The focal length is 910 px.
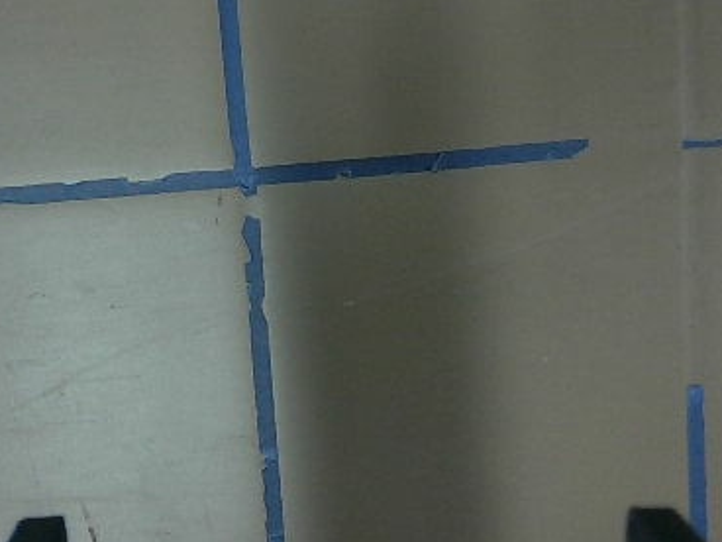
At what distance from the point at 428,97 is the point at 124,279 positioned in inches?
7.50

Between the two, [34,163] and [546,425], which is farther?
[546,425]

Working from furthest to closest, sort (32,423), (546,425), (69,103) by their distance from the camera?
(546,425) > (32,423) > (69,103)

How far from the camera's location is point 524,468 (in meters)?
0.531

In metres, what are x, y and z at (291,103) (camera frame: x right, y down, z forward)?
(-0.037, -0.089, 0.475)

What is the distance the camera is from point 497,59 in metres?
0.483

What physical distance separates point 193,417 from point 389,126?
7.57 inches

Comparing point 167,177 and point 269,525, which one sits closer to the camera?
point 167,177

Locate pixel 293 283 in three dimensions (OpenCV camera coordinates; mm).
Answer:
(-37, 7, 495)

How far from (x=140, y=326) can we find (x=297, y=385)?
0.092m

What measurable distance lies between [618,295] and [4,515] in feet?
1.187

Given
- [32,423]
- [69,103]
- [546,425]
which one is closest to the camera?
[69,103]

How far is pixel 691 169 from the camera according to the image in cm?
50.7

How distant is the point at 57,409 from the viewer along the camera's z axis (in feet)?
1.620

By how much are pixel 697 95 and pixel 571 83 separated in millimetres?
68

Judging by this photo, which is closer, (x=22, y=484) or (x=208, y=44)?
(x=208, y=44)

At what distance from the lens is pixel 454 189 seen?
1.622 ft

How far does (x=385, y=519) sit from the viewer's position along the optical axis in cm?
52.8

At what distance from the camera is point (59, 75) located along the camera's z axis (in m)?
0.458

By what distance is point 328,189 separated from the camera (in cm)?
48.7

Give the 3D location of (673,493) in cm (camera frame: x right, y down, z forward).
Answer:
(17.6, 12.5, 54.4)

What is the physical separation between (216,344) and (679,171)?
10.55 inches

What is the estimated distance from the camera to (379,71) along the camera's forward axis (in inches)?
18.79
